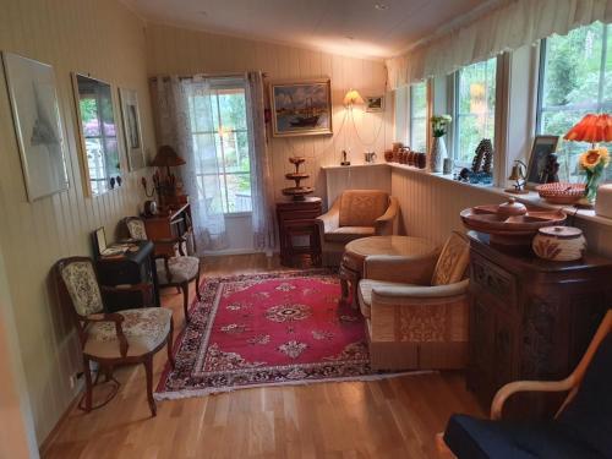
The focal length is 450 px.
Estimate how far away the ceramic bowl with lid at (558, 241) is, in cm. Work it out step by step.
Edges: (531, 244), (586, 244)
Actual size ≈ 22.2 cm
Size in the image = 586 - 531 = 55 px
Distance from the camera = focal length · actual size / size in the image = 450 · 22.2 / 55 = 181.6 cm
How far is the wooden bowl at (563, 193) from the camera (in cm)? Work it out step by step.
Edges: (536, 190), (585, 190)
Actual size ≈ 24.3 cm
Size in the image = 585 - 536 = 49 px
Distance from the camera = focal length · actual size / size in the image = 450 · 24.3 / 49 = 223.2 cm
